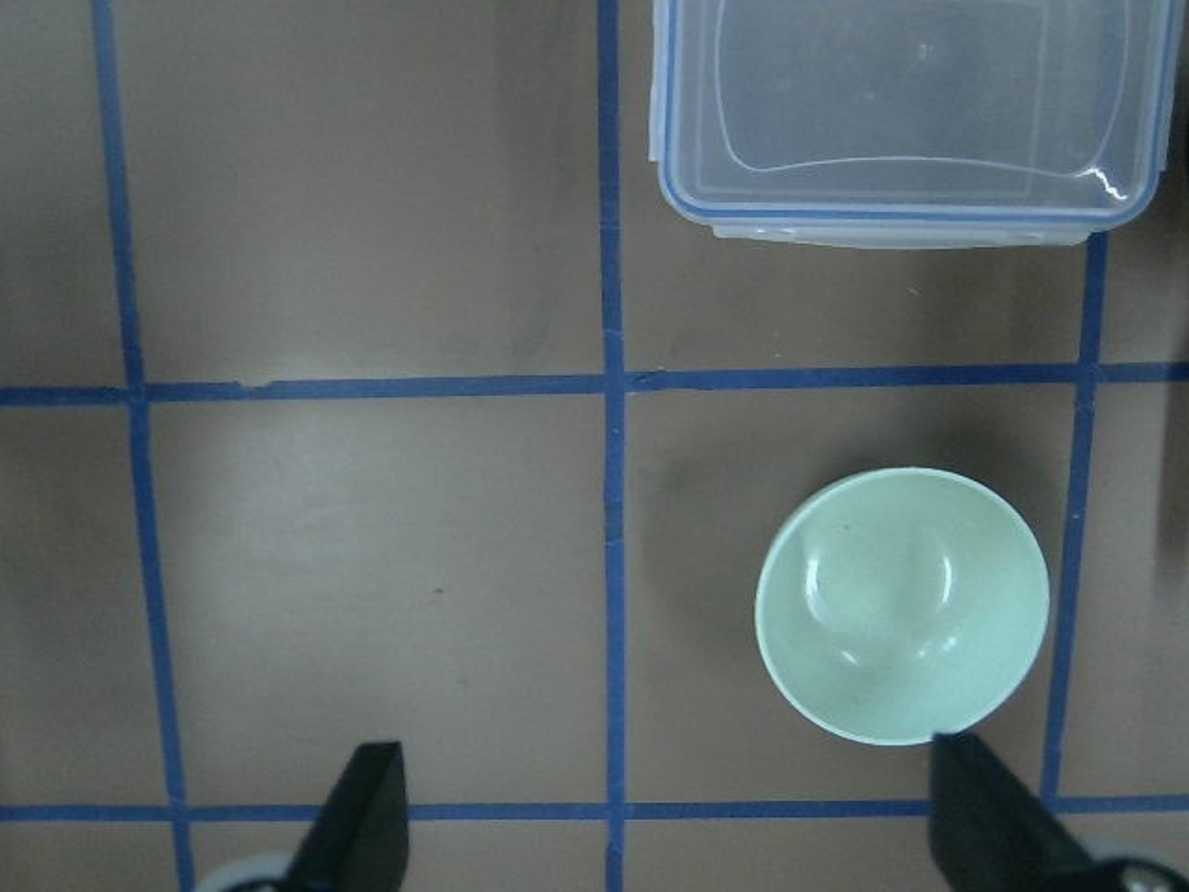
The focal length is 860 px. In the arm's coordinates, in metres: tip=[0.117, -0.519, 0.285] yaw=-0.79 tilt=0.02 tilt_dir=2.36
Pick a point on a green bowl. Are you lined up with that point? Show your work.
Green bowl: at (901, 599)
Where the gripper would land: (634, 495)
Gap right in the image ~ 0.139 m
Gap up in the image ~ -0.057 m
Image right, in the arm's axes = (cos(yaw), sin(yaw)) = (cos(-0.79), sin(-0.79)) = (0.704, -0.710)
Image up, in the arm's axes = (-sin(yaw), cos(yaw)) = (0.710, 0.704)
Move = gap right * image right + gap up * image up = 0.139 * (0.704, -0.710) + (-0.057) * (0.710, 0.704) = (0.057, -0.139) m
Goal = tip + move = (0.117, -0.519) + (0.057, -0.139) = (0.174, -0.658) m
Distance to move = sqrt(0.057**2 + (-0.139)**2) = 0.150 m
Lined up (within 0.02 m)? 0.150 >= 0.02, so no
